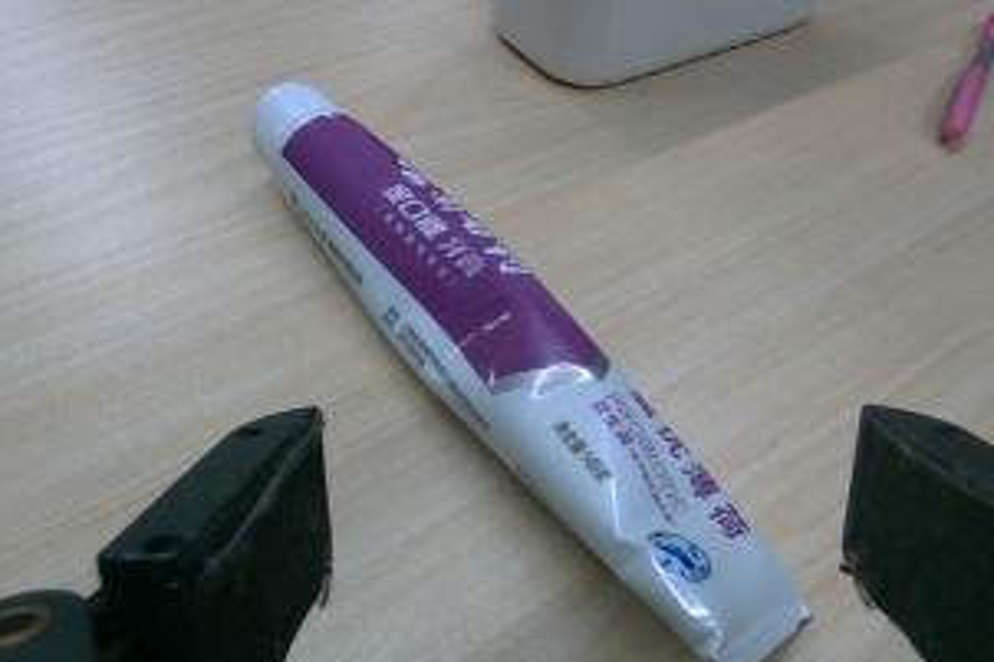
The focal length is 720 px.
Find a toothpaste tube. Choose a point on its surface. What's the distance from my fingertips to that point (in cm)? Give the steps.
Where the fingertips would meet: at (594, 443), depth ≈ 11.4 cm
Toothpaste tube: at (478, 324), depth ≈ 16.4 cm
Ahead = object depth - fingertip depth = 16.4 - 11.4 = 5.0 cm
Right of the fingertips ≈ -2.2 cm
Down from the fingertips ≈ -2.4 cm
Total distance = √(ahead² + right² + down²) = √(5.0² + (-2.2)² + (-2.4)²) = 6.0 cm
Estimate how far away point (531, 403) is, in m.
0.15
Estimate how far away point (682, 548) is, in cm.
13.2
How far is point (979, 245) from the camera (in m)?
0.23
